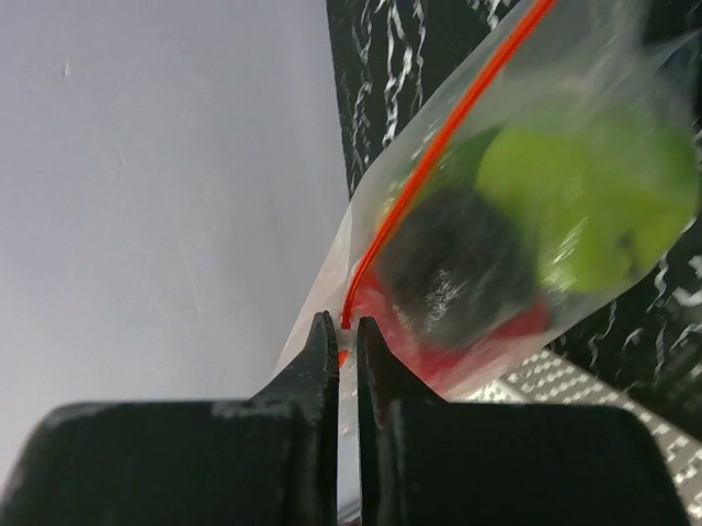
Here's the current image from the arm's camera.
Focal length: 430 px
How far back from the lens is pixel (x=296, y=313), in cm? 66.0
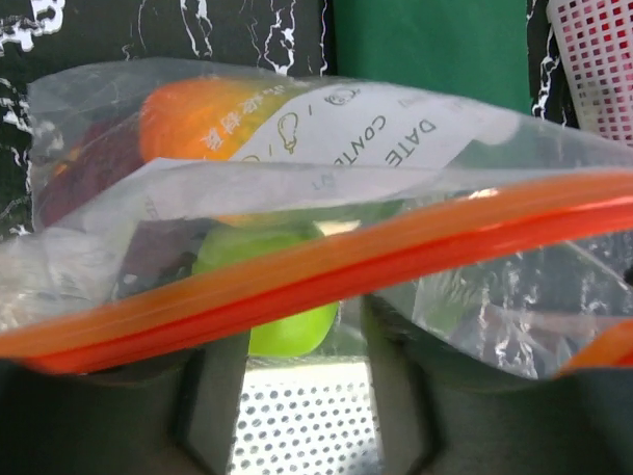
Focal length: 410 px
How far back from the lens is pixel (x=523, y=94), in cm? 41.0
